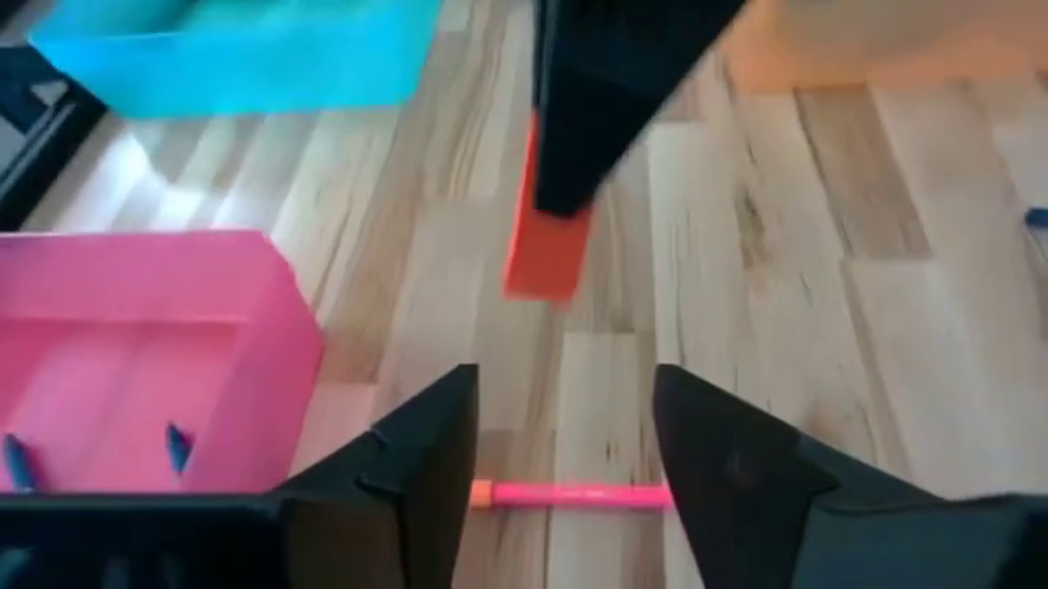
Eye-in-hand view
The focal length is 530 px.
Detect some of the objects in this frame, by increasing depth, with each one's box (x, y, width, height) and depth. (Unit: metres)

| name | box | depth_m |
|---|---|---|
| pink marker | [470, 479, 203, 31] | 0.216 |
| blue pen | [165, 422, 27, 52] | 0.248 |
| pink plastic bin | [0, 231, 323, 261] | 0.281 |
| blue plastic bin | [29, 0, 411, 118] | 0.351 |

